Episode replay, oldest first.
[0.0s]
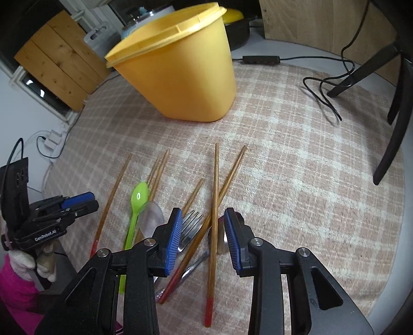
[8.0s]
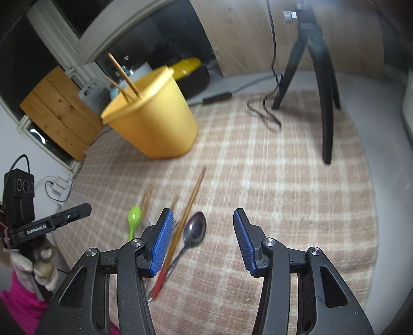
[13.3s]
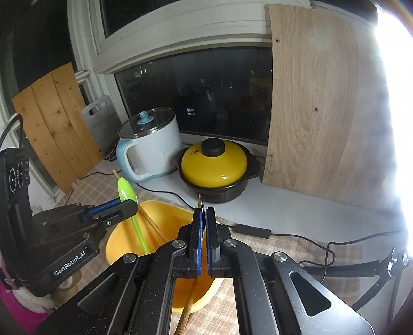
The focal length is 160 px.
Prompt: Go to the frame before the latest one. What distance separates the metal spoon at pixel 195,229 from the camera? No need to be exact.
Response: 8 inches

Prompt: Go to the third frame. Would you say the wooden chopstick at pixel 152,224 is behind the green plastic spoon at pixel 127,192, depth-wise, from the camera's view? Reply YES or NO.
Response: YES

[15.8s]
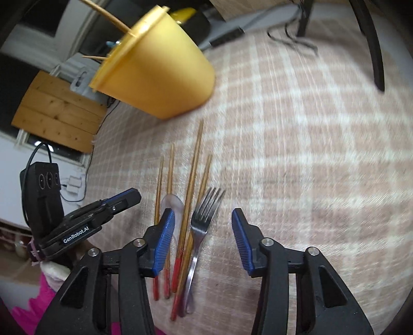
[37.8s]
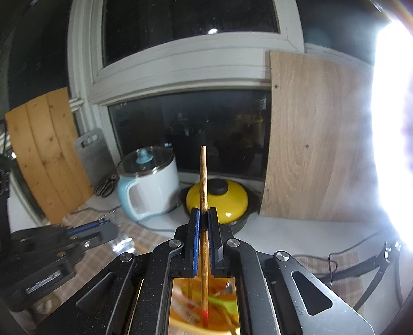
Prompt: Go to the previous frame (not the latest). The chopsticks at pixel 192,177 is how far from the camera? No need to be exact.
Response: 7 inches

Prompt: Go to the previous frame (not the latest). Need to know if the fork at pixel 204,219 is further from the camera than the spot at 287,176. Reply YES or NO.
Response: YES

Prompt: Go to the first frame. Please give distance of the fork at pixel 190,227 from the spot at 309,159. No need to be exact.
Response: 6 inches

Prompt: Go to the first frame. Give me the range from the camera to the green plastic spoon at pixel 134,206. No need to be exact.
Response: 7 inches

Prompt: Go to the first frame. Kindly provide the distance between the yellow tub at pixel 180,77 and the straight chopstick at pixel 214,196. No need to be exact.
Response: 5 inches

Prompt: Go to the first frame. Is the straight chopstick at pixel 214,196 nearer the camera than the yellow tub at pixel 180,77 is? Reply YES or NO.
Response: NO

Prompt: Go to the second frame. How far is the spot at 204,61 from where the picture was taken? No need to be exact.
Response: 20 inches

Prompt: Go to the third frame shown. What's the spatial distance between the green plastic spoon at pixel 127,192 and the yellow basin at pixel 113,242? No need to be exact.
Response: 3 inches

